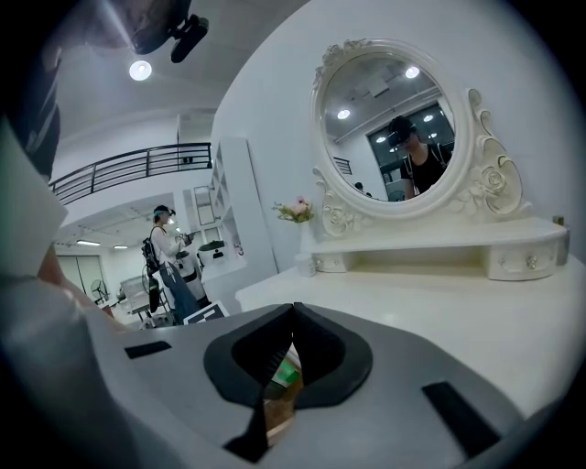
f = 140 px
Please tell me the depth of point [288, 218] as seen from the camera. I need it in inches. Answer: 25.9 in
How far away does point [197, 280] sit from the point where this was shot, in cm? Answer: 189.7 cm
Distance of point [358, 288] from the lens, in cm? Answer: 32.0 cm
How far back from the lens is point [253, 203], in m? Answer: 1.104 m
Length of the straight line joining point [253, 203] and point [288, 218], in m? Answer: 0.575 m
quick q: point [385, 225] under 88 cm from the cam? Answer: yes
